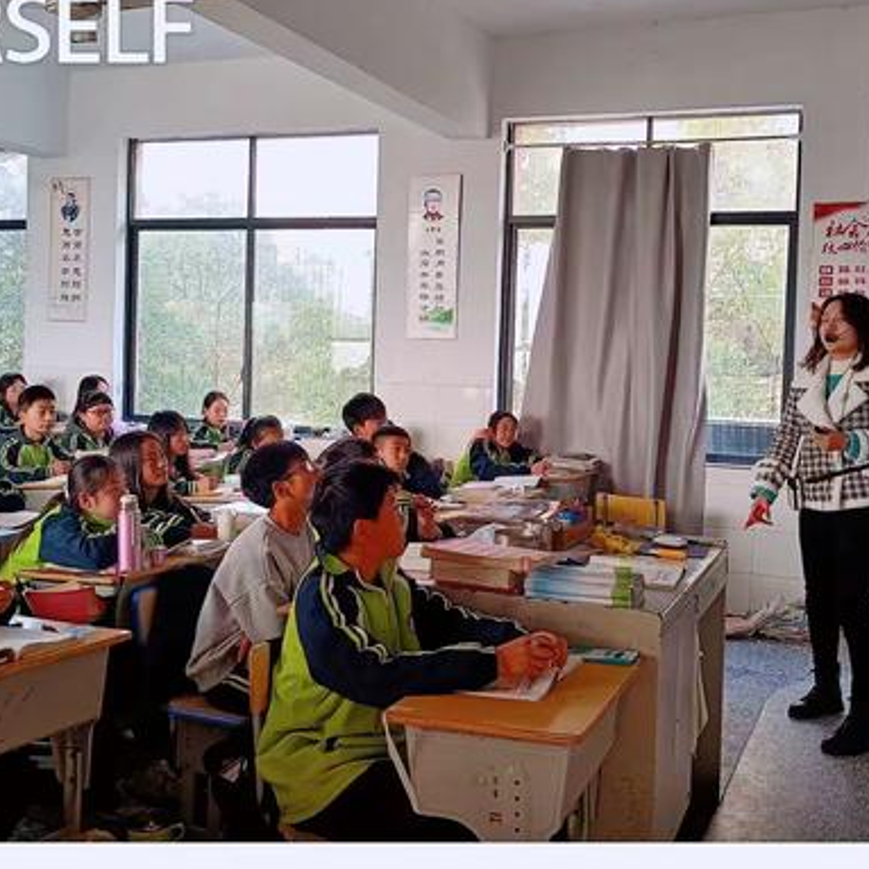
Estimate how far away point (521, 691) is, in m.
2.04
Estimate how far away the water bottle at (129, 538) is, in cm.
292.0
